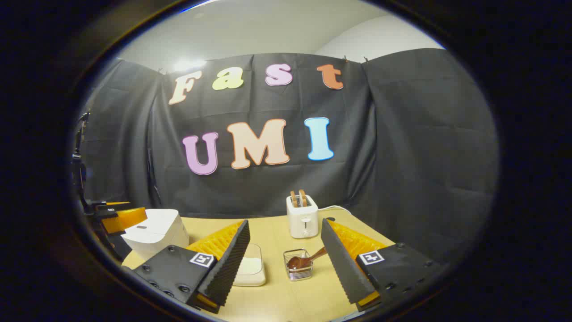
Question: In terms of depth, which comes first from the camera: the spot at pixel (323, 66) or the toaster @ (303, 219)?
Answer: Between the spot at pixel (323, 66) and the toaster @ (303, 219), the one more in the foreground is the toaster @ (303, 219).

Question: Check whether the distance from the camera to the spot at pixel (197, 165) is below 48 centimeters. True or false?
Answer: False

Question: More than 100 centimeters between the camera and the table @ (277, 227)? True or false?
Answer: False

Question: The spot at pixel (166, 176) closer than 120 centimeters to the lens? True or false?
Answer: True

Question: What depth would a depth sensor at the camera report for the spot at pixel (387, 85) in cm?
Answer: Measured from the camera, the spot at pixel (387, 85) is 74.1 centimeters away.

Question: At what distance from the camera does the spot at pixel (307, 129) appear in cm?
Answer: Looking through the camera, the spot at pixel (307, 129) is about 92.1 centimeters away.

